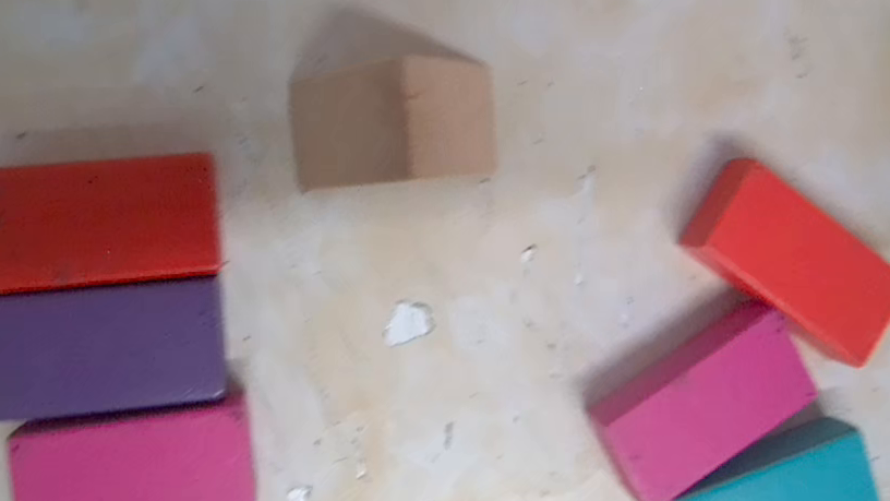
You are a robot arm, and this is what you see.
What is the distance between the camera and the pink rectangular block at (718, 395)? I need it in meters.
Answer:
It's roughly 0.209 m from the lens.
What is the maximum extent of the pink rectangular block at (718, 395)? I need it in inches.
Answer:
I make the pink rectangular block at (718, 395) about 2.4 in.
